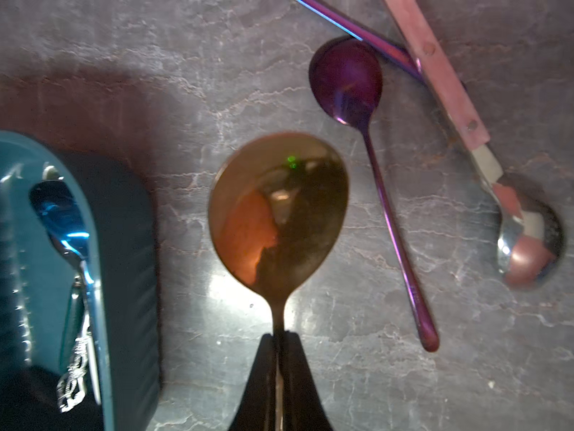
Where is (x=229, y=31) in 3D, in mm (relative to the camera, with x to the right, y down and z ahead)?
(-38, -113, 156)

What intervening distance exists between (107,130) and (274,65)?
0.439 ft

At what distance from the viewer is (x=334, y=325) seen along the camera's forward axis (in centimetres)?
18.6

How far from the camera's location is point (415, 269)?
171mm

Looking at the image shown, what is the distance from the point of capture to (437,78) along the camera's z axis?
137 millimetres

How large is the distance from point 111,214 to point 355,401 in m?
0.214

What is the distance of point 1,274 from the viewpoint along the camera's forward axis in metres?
0.202

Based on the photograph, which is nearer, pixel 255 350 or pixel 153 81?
pixel 153 81

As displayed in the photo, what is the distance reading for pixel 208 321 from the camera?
0.651 feet

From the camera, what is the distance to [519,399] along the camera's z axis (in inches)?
7.08

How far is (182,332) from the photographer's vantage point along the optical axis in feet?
0.668

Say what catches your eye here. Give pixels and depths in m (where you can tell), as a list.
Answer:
- purple spoon [347, 81]: 0.140 m
- rivet-handled steel spoon [530, 243]: 0.141 m
- gold spoon [278, 212]

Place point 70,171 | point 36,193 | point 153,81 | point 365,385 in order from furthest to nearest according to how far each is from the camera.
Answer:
point 365,385 → point 153,81 → point 36,193 → point 70,171

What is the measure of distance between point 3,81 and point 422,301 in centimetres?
35.3

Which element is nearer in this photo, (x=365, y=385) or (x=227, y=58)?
(x=227, y=58)

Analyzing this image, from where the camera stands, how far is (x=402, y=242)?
0.168 metres

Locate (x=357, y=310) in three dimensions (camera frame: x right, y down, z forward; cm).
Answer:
(5.2, 6.5, 18.2)

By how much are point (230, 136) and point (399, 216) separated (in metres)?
0.127
